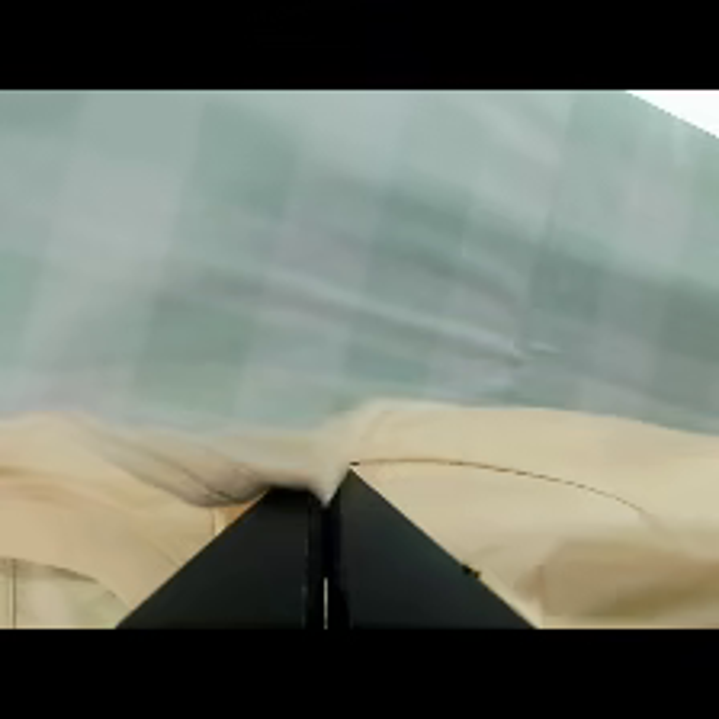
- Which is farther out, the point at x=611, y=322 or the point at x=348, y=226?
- the point at x=611, y=322
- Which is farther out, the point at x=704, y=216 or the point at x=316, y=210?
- the point at x=704, y=216
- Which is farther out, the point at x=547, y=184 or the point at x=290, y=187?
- the point at x=547, y=184
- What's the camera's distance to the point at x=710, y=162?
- 14.9 in
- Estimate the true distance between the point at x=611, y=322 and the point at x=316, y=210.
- 6.1 in
